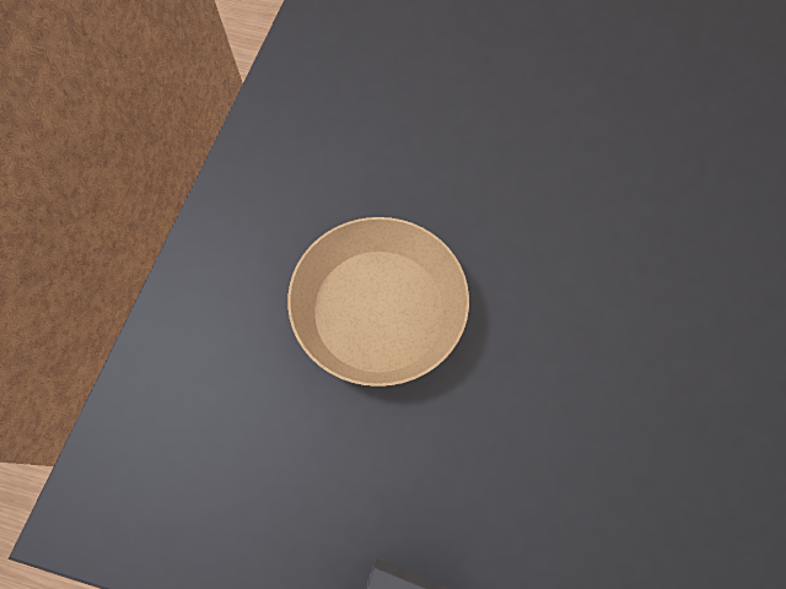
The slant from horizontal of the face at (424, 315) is 0°.
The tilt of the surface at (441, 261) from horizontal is 63°.
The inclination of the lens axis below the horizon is 68°.
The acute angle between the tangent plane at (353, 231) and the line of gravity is 23°.
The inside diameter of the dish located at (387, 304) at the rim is 12 cm.
